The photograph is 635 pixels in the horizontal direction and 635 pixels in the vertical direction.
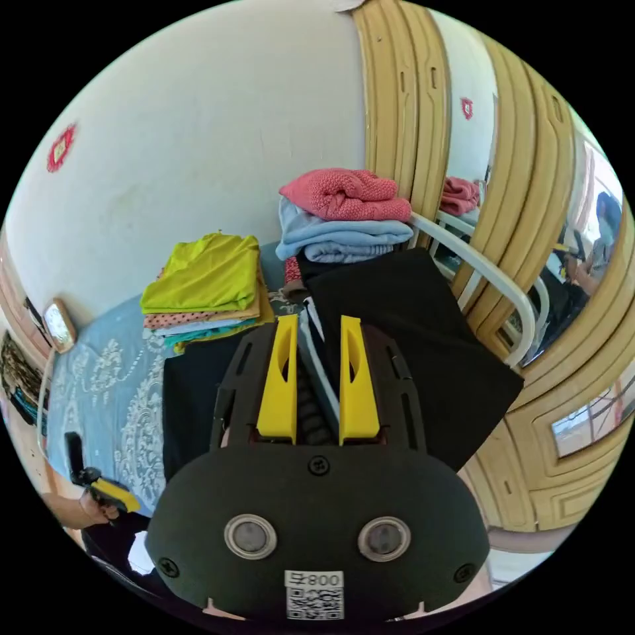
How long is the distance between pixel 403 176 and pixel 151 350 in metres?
1.082

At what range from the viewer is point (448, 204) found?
27.73 inches

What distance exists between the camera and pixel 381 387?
0.073 m

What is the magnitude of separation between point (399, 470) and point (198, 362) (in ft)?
1.494

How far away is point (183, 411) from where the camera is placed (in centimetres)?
30.6

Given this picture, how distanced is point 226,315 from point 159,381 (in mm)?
276

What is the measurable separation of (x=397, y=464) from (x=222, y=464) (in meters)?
0.053

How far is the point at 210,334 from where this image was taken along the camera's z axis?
17.02 inches

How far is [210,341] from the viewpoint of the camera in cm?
41.4

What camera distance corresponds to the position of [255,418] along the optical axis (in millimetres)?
62

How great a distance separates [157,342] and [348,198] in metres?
0.704

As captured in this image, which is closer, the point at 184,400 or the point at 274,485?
the point at 274,485

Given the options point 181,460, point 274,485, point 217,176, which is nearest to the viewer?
point 274,485

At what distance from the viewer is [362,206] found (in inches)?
16.43

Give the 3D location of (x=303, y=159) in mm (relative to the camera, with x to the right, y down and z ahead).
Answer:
(-59, -722, 633)

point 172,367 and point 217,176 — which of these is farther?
point 217,176

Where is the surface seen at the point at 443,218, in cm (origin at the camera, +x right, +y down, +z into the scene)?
(59.0, -48.3, 66.6)

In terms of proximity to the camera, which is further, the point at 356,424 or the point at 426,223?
the point at 426,223

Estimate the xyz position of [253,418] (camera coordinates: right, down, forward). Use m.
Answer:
(-0.024, 0.036, 0.062)

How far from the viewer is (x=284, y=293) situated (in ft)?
1.882

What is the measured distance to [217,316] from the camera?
0.398 m

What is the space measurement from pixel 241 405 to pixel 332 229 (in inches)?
17.32

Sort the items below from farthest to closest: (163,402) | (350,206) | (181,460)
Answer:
(350,206), (163,402), (181,460)
